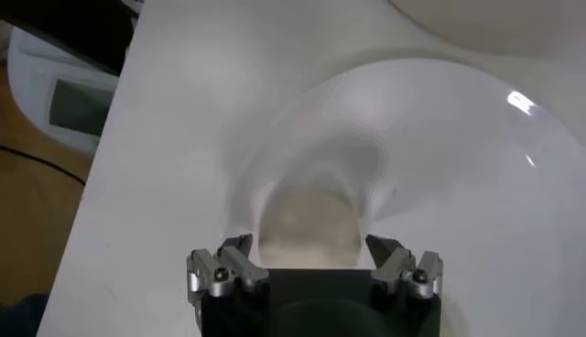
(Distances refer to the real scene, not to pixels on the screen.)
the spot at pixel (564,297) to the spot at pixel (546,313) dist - 2.0 cm
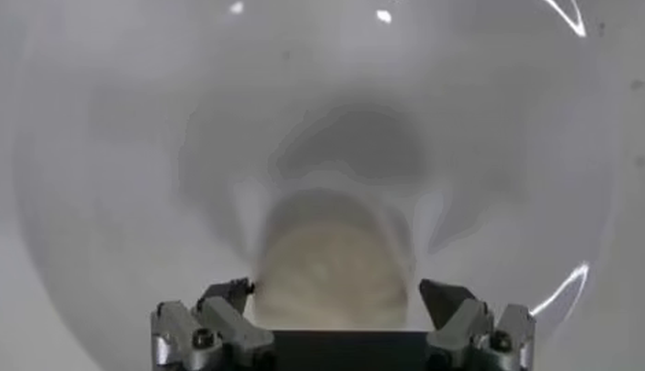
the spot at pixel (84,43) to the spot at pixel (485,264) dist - 24.9 cm
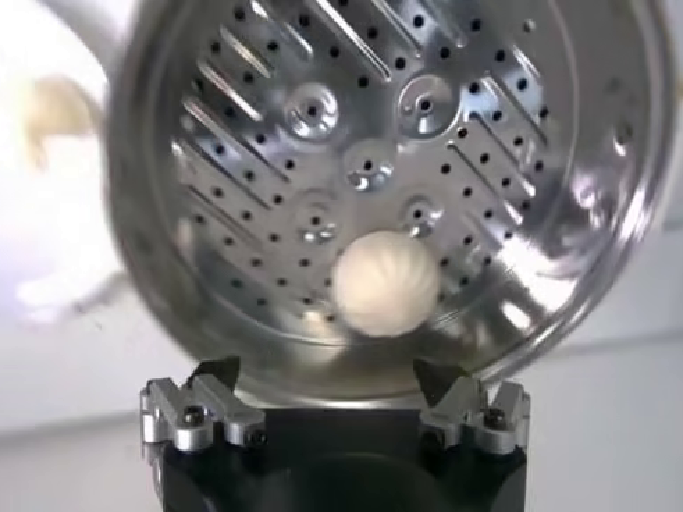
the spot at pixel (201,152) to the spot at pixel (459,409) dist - 21.7 cm
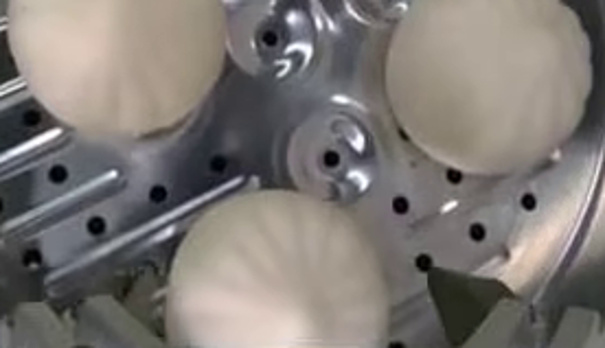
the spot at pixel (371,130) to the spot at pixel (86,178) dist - 10.9 cm
